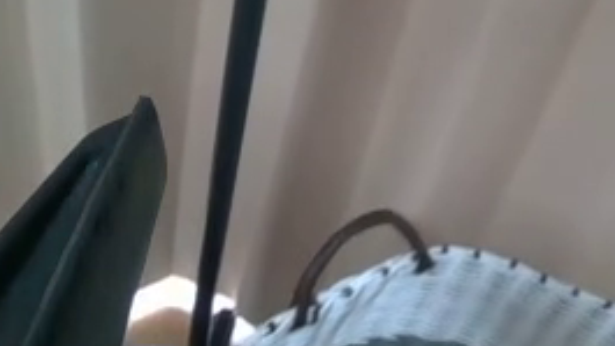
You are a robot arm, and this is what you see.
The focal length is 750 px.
In this photo, of the spot at pixel 107,282 and the spot at pixel 367,126, the more distant one is the spot at pixel 367,126.
Between the spot at pixel 256,200 and the spot at pixel 156,314, the distance is 0.243m.
The distance from the spot at pixel 474,112 to the spot at pixel 367,126 is 0.123m.
The spot at pixel 474,112 is at a depth of 0.827m.
The front-to-back separation from the spot at pixel 609,42 back to the spot at pixel 256,200 is 0.272m.
In the comparison between the spot at pixel 210,96 and the spot at pixel 156,314, the closer to the camera is the spot at pixel 210,96.
Taking depth into account, the spot at pixel 609,42 and the spot at pixel 107,282 are 0.677m apart.
